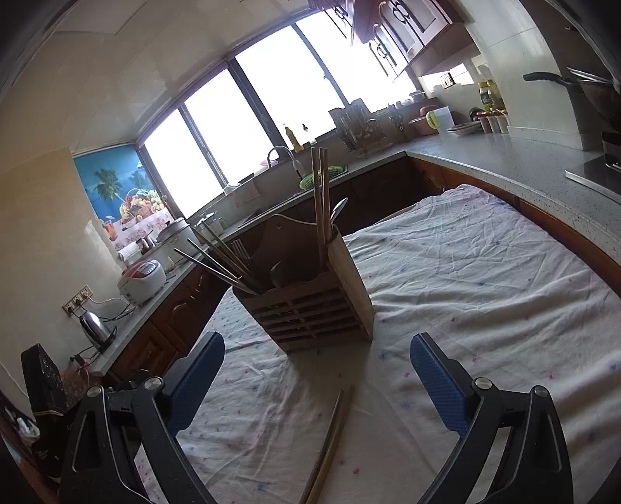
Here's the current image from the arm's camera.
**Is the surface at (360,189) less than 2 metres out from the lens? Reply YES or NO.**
YES

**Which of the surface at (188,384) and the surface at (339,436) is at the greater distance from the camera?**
the surface at (339,436)

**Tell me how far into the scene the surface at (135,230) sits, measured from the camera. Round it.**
about 1.7 metres

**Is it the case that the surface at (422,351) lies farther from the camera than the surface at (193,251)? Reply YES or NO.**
NO

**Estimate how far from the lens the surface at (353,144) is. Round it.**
about 1.5 metres

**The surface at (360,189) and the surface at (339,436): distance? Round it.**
about 1.2 metres

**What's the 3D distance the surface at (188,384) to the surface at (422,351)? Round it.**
about 0.1 metres

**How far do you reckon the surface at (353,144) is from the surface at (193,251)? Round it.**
about 1.4 metres

